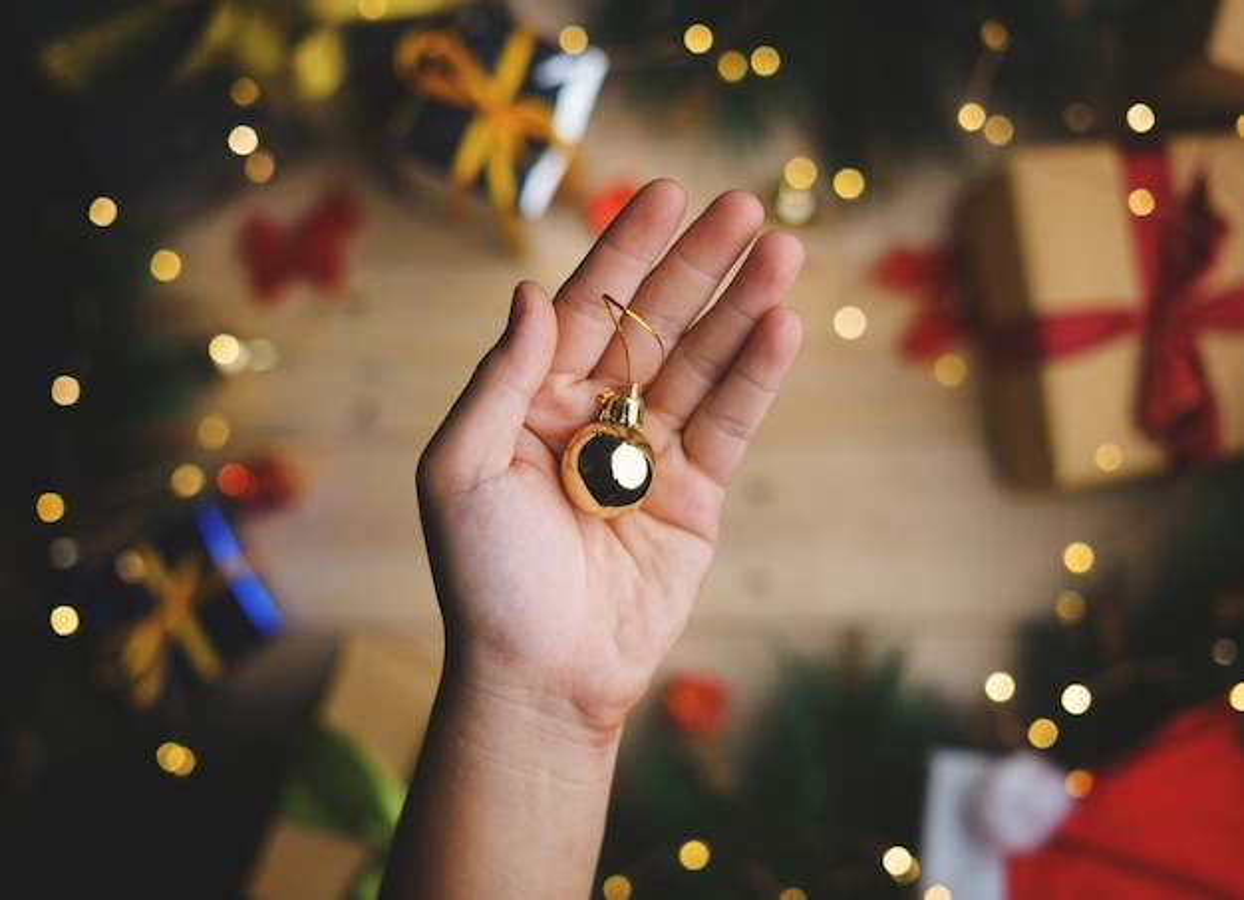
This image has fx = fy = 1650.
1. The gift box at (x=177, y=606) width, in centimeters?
8.0
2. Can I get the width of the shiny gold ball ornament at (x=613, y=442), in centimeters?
2.5
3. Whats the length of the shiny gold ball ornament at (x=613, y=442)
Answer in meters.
0.066
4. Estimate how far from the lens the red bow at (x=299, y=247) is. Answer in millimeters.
741
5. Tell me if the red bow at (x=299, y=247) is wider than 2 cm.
Yes
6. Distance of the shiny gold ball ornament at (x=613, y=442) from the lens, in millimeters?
521
